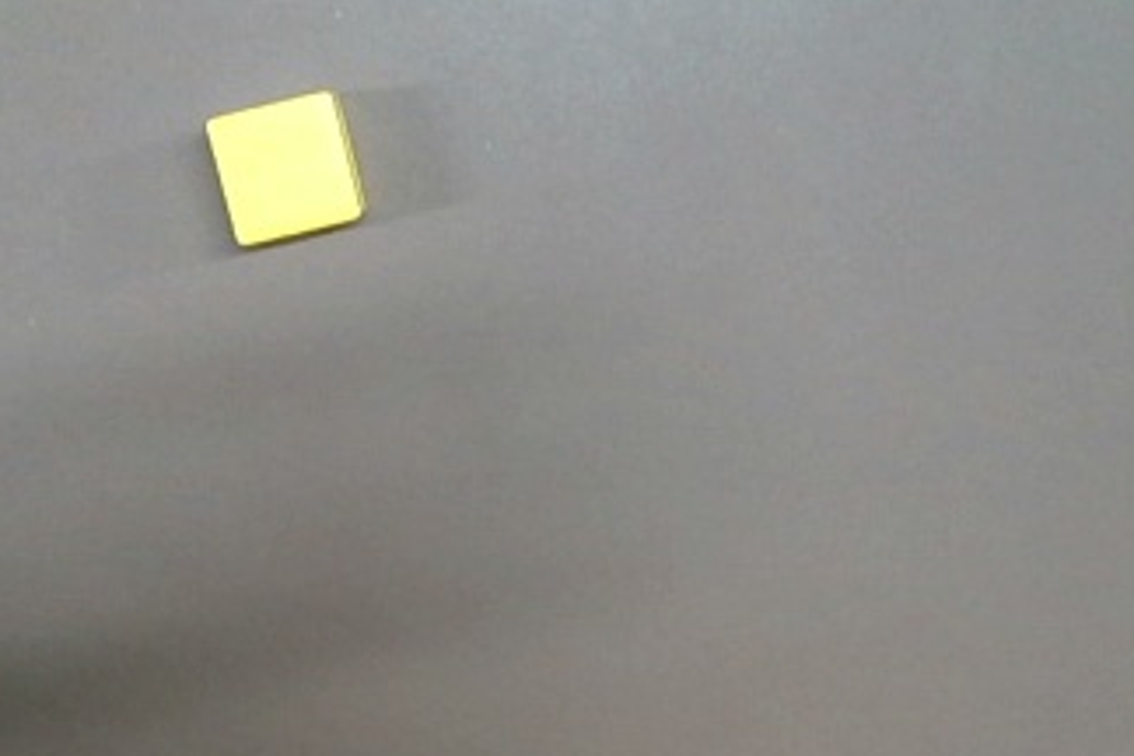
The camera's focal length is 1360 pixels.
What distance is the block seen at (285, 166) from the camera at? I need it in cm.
53.4 centimeters
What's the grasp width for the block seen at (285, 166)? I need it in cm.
5.3 centimeters
